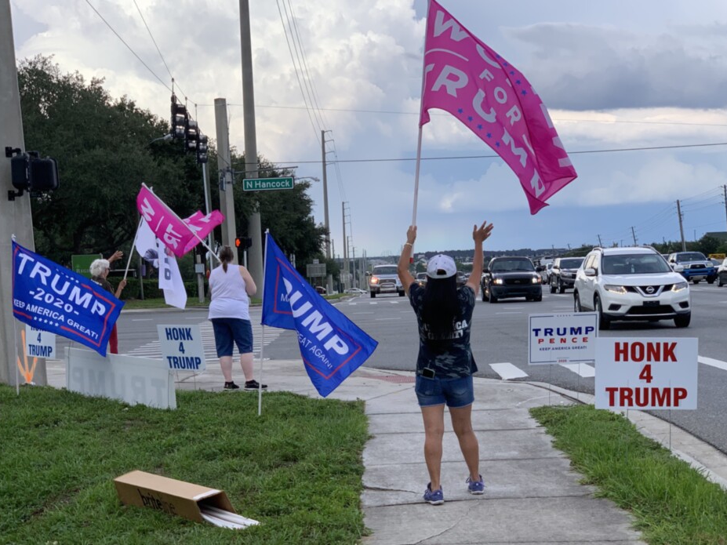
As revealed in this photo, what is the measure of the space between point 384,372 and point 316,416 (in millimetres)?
4817

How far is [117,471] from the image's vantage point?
6.65 metres

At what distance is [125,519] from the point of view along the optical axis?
5.47 metres

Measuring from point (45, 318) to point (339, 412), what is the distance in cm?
342

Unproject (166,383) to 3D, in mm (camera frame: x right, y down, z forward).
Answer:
(-1980, 1120, 8988)

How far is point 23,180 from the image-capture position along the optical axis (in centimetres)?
1096

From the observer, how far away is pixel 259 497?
231 inches

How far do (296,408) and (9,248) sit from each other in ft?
15.2

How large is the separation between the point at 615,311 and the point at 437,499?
1300cm

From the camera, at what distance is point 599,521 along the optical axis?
17.4 feet

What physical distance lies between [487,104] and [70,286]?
4949mm

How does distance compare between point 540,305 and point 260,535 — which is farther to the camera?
point 540,305

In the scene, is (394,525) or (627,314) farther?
(627,314)

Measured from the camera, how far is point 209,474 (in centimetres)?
649

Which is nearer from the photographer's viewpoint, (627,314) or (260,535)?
(260,535)

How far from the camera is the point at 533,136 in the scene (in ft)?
25.1

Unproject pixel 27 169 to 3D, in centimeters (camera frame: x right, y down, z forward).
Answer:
(-412, -126, 1098)

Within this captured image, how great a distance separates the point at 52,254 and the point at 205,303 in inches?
681

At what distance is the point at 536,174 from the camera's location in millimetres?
7628

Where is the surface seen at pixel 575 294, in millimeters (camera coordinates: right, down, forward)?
(5045, 523, 21308)

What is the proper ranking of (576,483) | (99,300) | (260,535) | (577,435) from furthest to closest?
(99,300), (577,435), (576,483), (260,535)

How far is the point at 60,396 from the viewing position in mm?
9969

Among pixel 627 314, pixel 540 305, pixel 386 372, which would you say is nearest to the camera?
pixel 386 372
